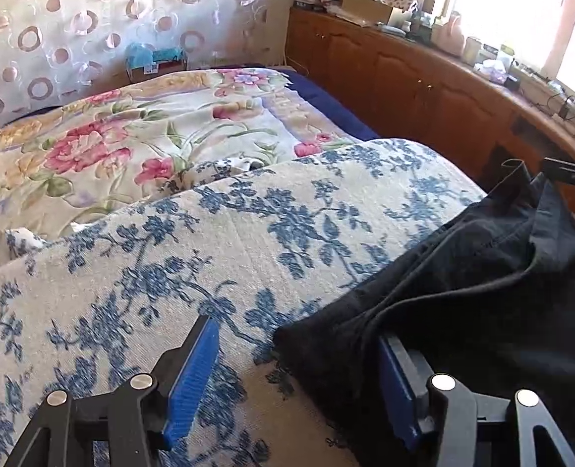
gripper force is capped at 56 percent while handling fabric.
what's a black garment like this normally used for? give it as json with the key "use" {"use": "wearing"}
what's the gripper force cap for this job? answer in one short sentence the gripper force is capped at 56 percent.
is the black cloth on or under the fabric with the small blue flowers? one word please on
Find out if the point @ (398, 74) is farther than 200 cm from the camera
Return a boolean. False
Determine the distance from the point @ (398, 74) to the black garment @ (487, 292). 125.4 cm.
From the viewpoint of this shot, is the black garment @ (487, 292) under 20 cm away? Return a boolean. True
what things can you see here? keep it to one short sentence there's a dark piece of clothing, some floral fabrics, a brown wooden panel and the dark gripper fingers.
